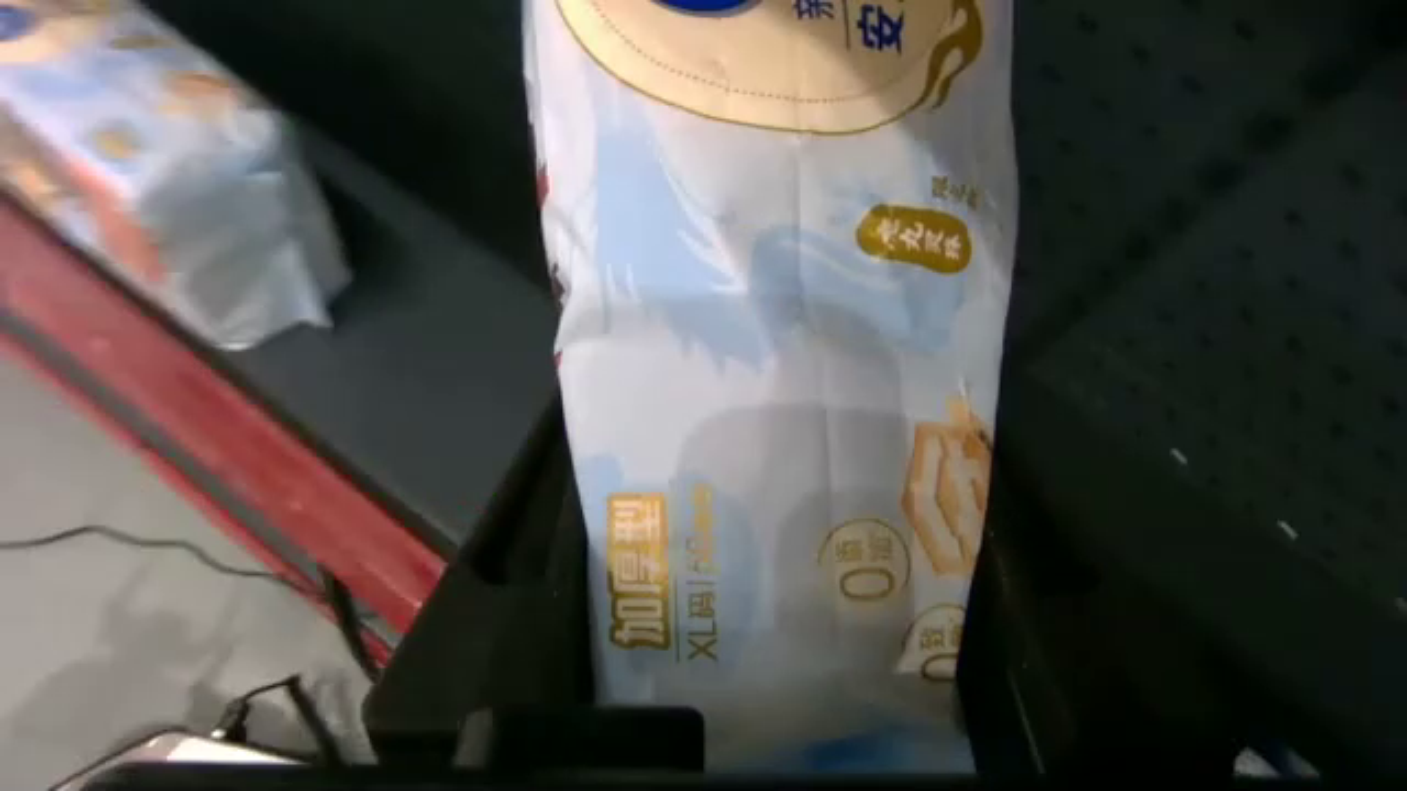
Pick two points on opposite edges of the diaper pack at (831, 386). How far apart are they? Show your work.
Physical size ≈ 5.2 cm
Opposite edges: (559, 386), (999, 386)
Apparent size = 999 - 559 = 440 px
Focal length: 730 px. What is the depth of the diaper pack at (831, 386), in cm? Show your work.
Distance from the camera = focal length * physical size / apparent size = 730 * 5.2 / 440 = 8.6 cm
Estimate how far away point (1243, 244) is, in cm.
32.2
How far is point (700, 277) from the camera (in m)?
0.08
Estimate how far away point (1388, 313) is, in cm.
30.5
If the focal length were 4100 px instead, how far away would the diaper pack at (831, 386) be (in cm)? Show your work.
Distance from the camera = focal length * physical size / apparent size = 4100 * 5.2 / 440 = 48.5 cm
